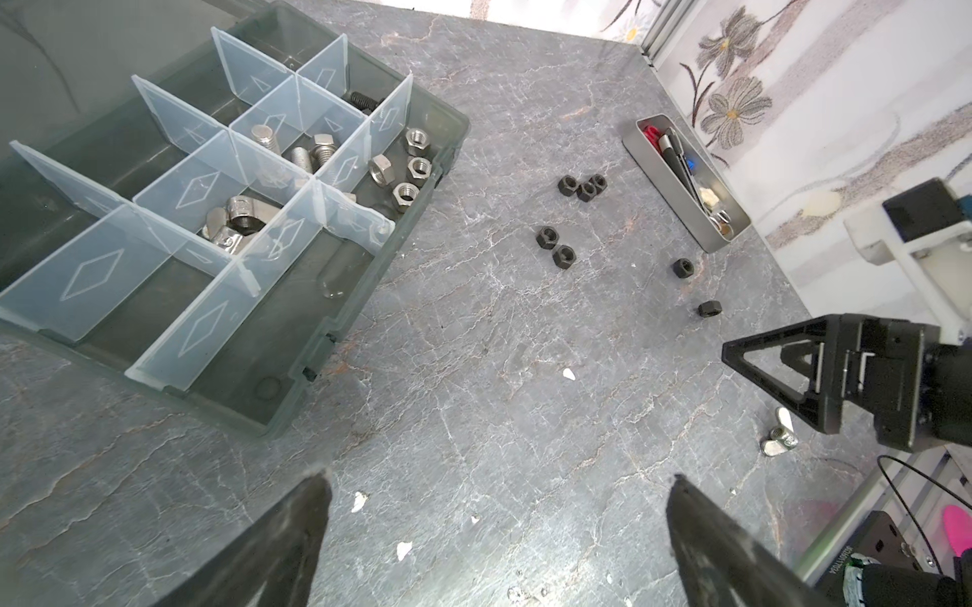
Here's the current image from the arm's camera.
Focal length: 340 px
Gripper yanks the black hex nut at (548,236) sideways, camera view: which way does it go, left or right?
Left.
When adding a border on one side to centre the tool tray at (214,330), which side is left without a border, right or left?
Right.
